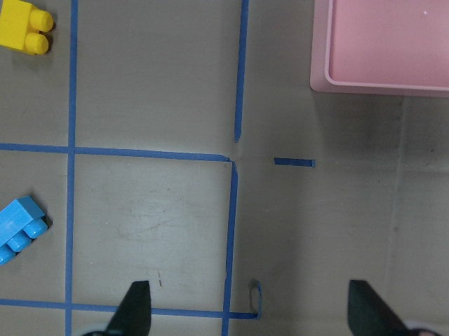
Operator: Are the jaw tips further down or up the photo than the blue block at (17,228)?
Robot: down
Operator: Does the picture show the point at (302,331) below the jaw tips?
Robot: yes
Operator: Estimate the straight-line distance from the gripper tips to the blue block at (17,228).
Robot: 0.421 m
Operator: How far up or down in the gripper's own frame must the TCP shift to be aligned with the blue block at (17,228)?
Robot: down by 0.058 m
